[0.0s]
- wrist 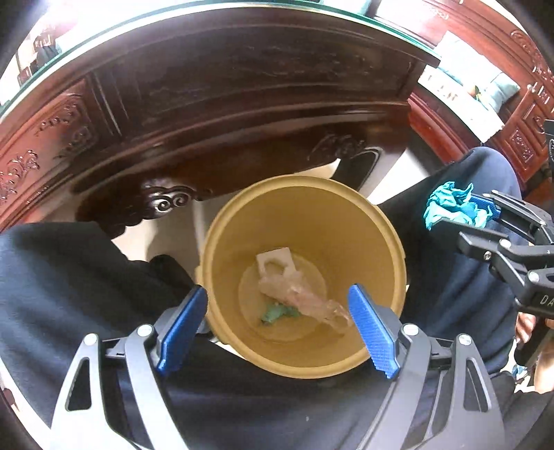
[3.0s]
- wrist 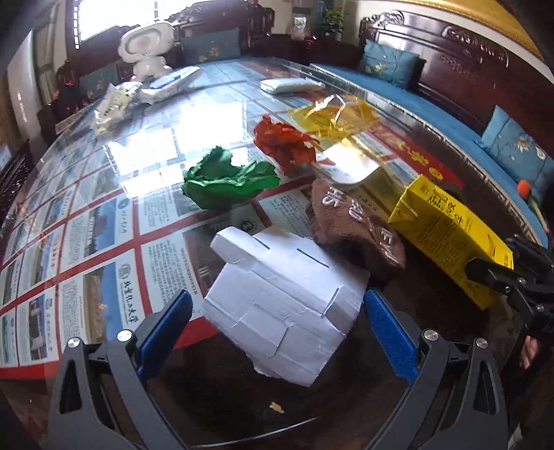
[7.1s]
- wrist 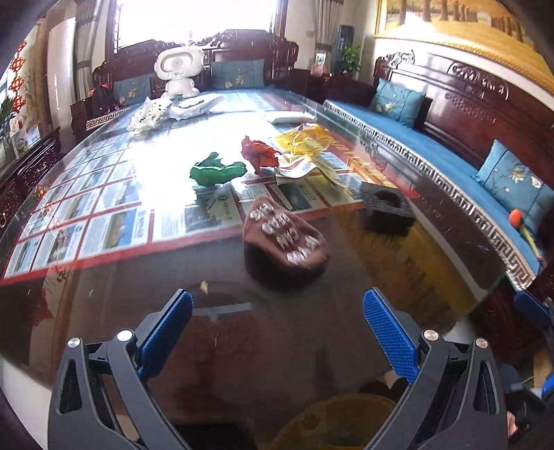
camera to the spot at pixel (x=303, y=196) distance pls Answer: About 26.4 centimetres
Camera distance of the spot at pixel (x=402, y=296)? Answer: About 16.6 centimetres
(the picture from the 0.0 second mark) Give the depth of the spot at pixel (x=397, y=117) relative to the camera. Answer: About 32.8 centimetres
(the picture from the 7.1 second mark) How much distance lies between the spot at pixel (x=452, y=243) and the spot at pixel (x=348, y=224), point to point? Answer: About 16.5 centimetres
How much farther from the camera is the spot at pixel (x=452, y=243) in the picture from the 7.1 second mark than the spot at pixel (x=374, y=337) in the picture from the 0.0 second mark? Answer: 14.6 centimetres
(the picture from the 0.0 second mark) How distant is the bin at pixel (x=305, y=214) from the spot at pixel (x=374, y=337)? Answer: About 32.3 centimetres
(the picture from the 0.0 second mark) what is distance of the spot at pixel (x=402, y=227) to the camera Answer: About 36.0 centimetres
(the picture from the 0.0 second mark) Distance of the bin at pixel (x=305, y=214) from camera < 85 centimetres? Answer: Yes
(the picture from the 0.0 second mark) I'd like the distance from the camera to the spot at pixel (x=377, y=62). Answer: About 20.7 centimetres
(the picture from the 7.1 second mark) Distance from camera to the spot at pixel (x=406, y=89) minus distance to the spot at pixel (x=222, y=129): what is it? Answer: About 66.4 centimetres
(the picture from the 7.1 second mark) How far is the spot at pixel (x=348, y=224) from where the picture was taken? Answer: About 23.4 centimetres
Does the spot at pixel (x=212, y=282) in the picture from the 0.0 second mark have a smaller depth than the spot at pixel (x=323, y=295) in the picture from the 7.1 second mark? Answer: No
